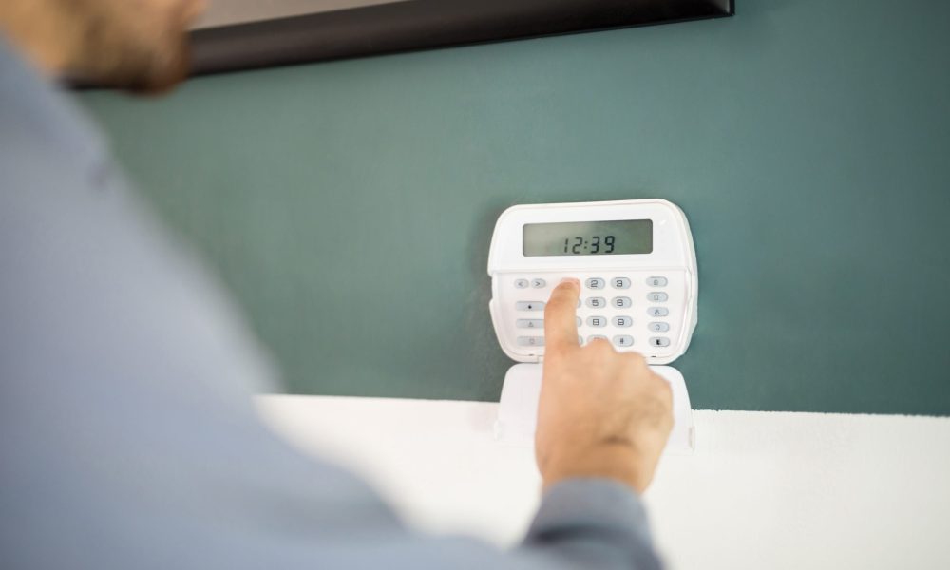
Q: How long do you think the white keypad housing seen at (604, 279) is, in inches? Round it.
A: 6in
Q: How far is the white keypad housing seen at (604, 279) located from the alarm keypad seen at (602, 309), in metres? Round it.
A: 0.02m
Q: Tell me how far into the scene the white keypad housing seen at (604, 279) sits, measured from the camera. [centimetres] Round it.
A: 72cm
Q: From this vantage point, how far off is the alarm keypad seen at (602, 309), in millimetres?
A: 727mm
